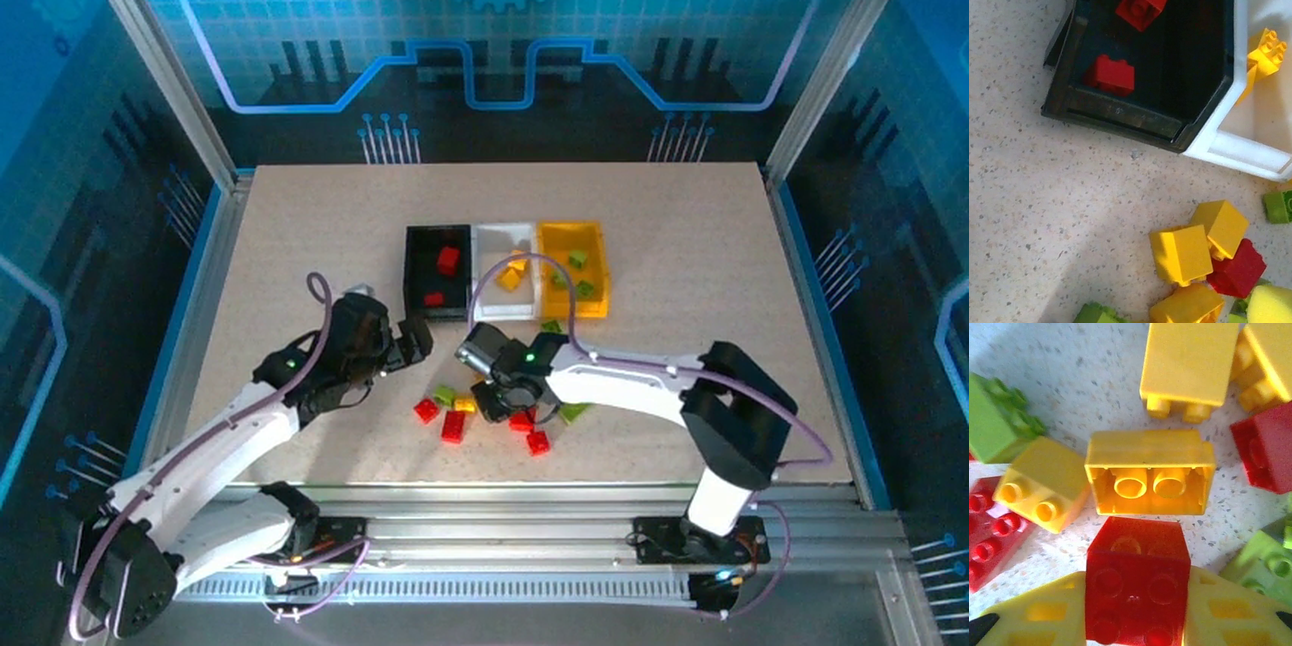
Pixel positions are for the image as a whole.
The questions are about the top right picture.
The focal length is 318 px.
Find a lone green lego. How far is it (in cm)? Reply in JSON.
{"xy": [1285, 205], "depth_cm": 30.7}
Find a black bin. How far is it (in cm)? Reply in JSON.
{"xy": [1112, 120], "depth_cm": 23.0}
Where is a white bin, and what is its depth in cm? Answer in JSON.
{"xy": [1250, 157], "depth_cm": 27.3}
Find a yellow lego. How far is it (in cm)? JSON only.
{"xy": [1266, 53], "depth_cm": 29.8}
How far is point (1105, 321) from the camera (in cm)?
20.6
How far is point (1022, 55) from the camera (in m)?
0.247
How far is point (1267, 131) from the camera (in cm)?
31.7
